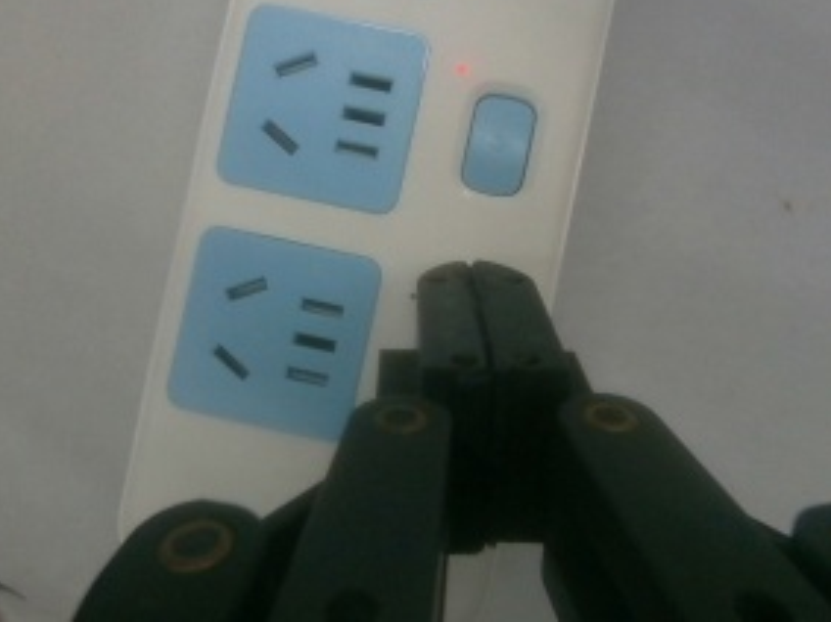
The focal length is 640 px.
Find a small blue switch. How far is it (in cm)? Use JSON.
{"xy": [503, 127], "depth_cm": 11.6}
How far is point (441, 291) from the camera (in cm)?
9.7
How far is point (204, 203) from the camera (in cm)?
11.7
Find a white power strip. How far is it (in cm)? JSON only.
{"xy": [394, 139], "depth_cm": 11.6}
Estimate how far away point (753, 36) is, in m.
0.14
